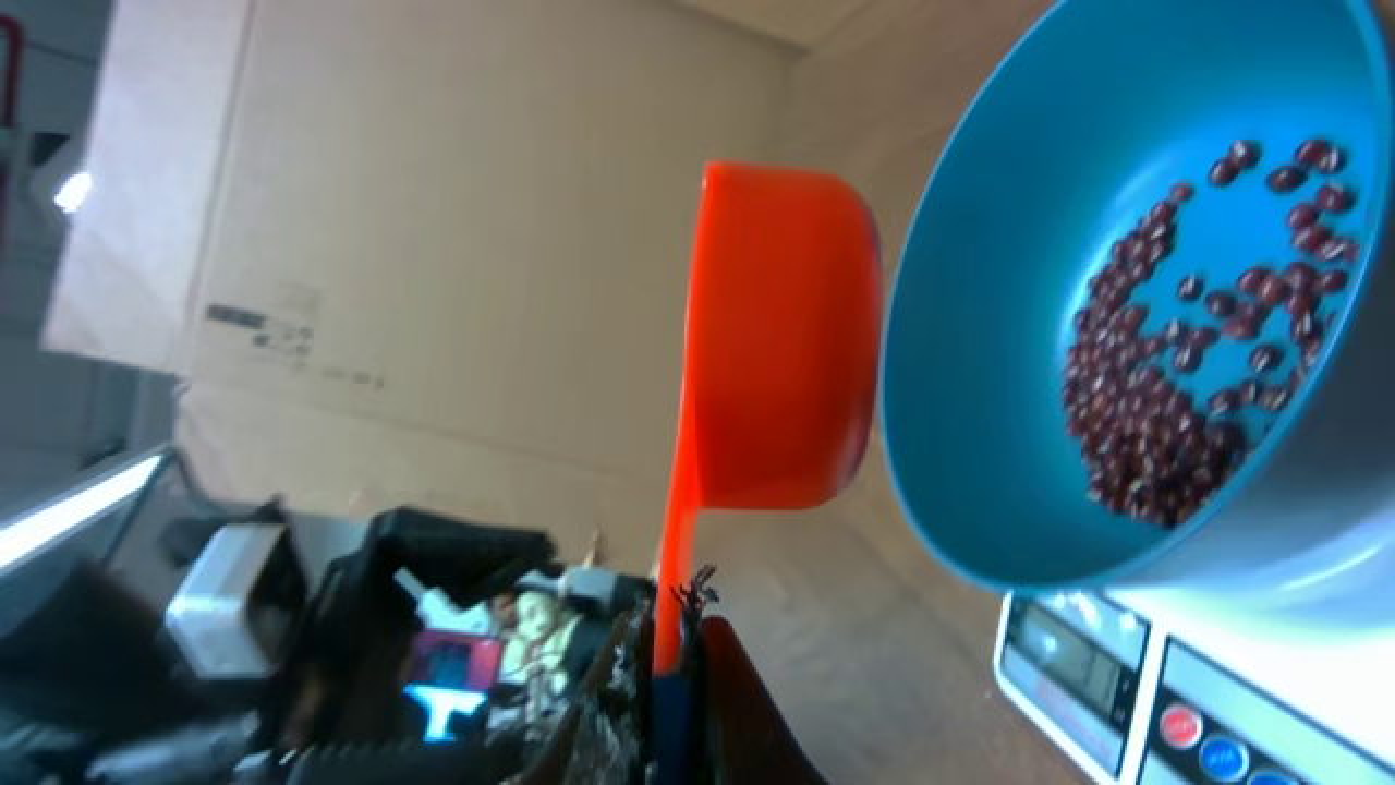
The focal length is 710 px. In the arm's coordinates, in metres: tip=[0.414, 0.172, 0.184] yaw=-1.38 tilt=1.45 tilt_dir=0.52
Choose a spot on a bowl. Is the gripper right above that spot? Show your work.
Bowl: pixel (1136, 83)
Where the gripper would land: right of the image
Error right in the image ≈ 0.053 m (as if seen from straight overhead; perspective puts the point's pixel left of the landing spot)
Error up in the image ≈ 0.173 m
Image right, in the arm's axes = (cos(yaw), sin(yaw)) = (cos(-1.38), sin(-1.38)) = (0.190, -0.982)
Image up, in the arm's axes = (-sin(yaw), cos(yaw)) = (0.982, 0.190)
Move = error right × image right + error up × image up = 0.053 × (0.190, -0.982) + 0.173 × (0.982, 0.190) = (0.180, -0.019) m
New position = tip + move = (0.414, 0.172) + (0.180, -0.019) = (0.594, 0.153) m
Length of the move = √(0.180² + (-0.019)²) = 0.181 m
Lined up (within 0.02 m)? 0.181 ≥ 0.02, so no
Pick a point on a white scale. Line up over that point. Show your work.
White scale: pixel (1184, 687)
Where the gripper would land: right of the image
Error right in the image ≈ -0.062 m
Error up in the image ≈ 0.045 m
Image right, in the arm's axes = (cos(yaw), sin(yaw)) = (cos(-1.38), sin(-1.38)) = (0.190, -0.982)
Image up, in the arm's axes = (-sin(yaw), cos(yaw)) = (0.982, 0.190)
Move = error right × image right + error up × image up = -0.062 × (0.190, -0.982) + 0.045 × (0.982, 0.190) = (0.032, 0.069) m
New position = tip + move = (0.414, 0.172) + (0.032, 0.069) = (0.446, 0.241) m
Length of the move = √(0.032² + 0.069²) = 0.076 m
Lined up to begin with (within 0.02 m)? 0.076 ≥ 0.02, so no
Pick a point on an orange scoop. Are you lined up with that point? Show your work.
Orange scoop: pixel (787, 258)
Where the gripper would land: right of the image
Error right in the image ≈ 0.039 m (as if seen from straight overhead; perspective puts the point's pixel left of the landing spot)
Error up in the image ≈ 0.037 m
Image right, in the arm's axes = (cos(yaw), sin(yaw)) = (cos(-1.38), sin(-1.38)) = (0.190, -0.982)
Image up, in the arm's axes = (-sin(yaw), cos(yaw)) = (0.982, 0.190)
Move = error right × image right + error up × image up = 0.039 × (0.190, -0.982) + 0.037 × (0.982, 0.190) = (0.044, -0.031) m
New position = tip + move = (0.414, 0.172) + (0.044, -0.031) = (0.458, 0.141) m
Length of the move = √(0.044² + (-0.031)²) = 0.054 m
Lined up (within 0.02 m)? 0.054 ≥ 0.02, so no
